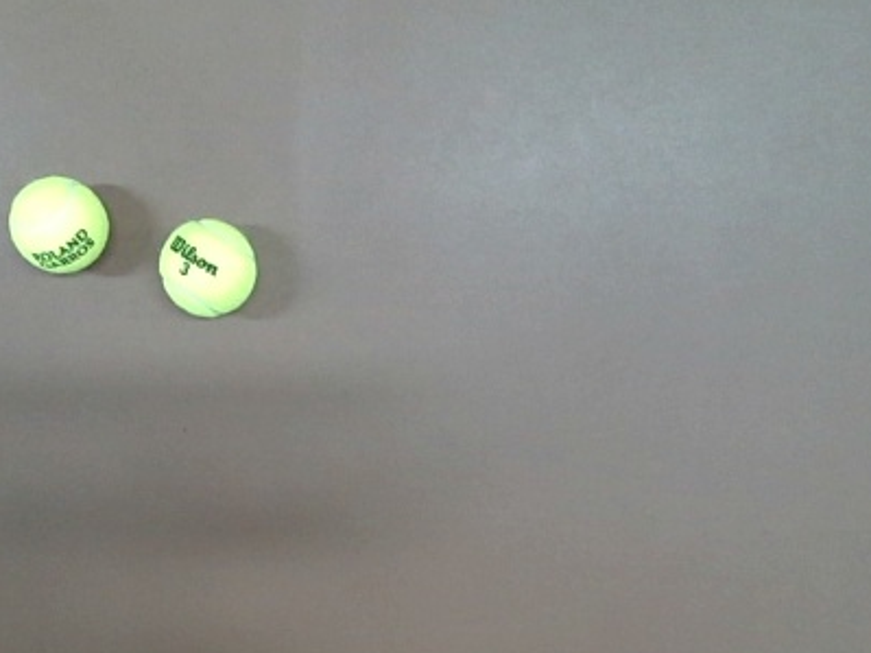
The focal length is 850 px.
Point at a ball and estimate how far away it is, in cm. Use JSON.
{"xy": [62, 226], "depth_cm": 58.6}
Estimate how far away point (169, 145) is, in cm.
62.6
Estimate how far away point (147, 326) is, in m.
0.658
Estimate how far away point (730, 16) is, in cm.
57.3
